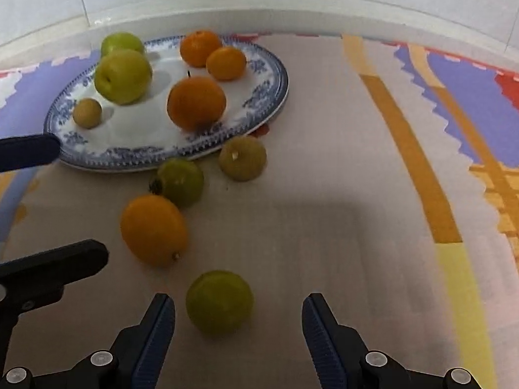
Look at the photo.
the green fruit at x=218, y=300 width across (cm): 2.9
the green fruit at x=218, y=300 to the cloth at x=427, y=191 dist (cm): 15.6
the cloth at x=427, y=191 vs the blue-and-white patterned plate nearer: cloth
